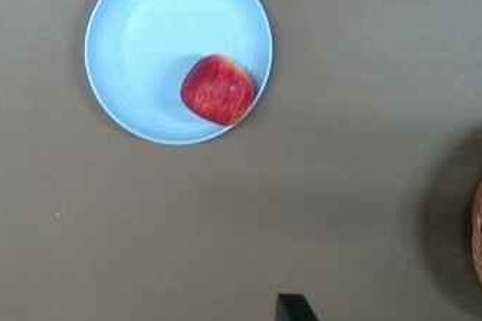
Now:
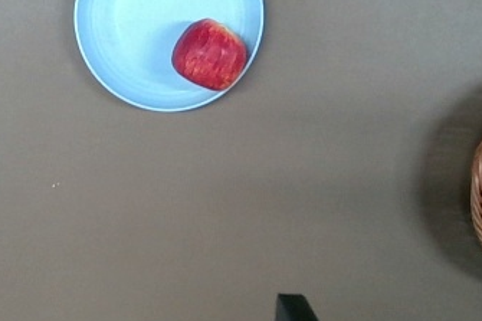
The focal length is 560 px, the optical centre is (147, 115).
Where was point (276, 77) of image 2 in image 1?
[283, 112]
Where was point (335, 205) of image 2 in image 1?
[338, 240]
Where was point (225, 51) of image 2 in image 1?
[234, 87]
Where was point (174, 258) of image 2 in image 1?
[176, 289]
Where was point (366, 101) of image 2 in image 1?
[370, 138]
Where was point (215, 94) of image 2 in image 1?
[222, 128]
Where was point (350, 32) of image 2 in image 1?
[356, 70]
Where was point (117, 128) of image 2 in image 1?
[123, 159]
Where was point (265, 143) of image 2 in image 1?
[270, 177]
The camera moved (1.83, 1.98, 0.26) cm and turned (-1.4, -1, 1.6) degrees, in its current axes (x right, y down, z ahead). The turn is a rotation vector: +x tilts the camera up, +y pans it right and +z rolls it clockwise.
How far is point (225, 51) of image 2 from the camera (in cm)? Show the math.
Match in image 1: (234, 87)
Lens distortion: small
With the camera's turn undone = (234, 87) rotated by (1.4, 1, -1.6) degrees = (243, 71)
Shift in y = 71 - 51 = 20 px
Pixels from centre = 71 - 115 = -44 px
Depth = (focal length * move down - pixels from centre * move ahead) / shift = (560 * 1.98 - (-44) * 0.26) / 20 = (1108.8 - (-11.44)) / 20 = 1120.24 / 20 = 56.0 cm
